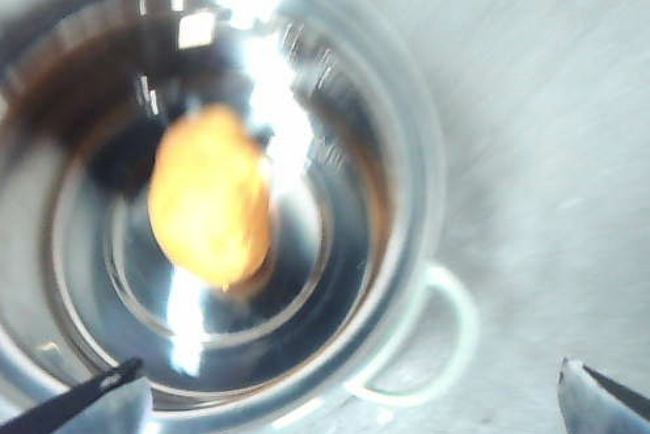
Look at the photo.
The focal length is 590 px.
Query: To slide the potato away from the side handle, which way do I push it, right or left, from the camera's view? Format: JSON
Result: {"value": "left"}
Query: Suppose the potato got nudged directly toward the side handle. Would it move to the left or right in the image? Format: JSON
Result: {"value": "right"}
